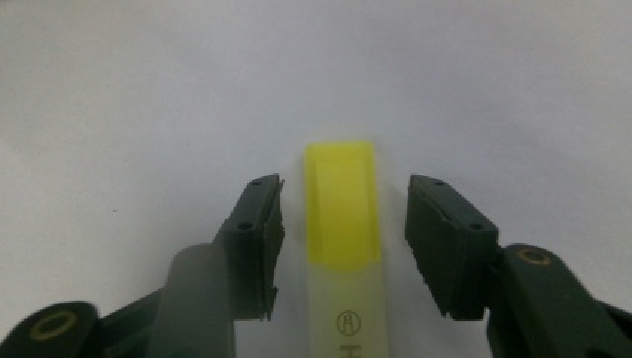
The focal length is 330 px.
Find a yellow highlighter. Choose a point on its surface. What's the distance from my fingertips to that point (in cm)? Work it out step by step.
Where the fingertips would meet: at (341, 197), depth ≈ 11.2 cm
Yellow highlighter: at (348, 313), depth ≈ 10.9 cm
Forward = object depth − fingertip depth = 10.9 − 11.2 = -0.3 cm
Right of the fingertips ≈ 0.2 cm
Down from the fingertips ≈ 3.9 cm
Total distance = √(forward² + right² + down²) = √((-0.3)² + 0.2² + 3.9²) = 3.9 cm
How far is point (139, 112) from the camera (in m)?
0.123
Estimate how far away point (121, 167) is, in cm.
12.0
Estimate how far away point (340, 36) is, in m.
0.126
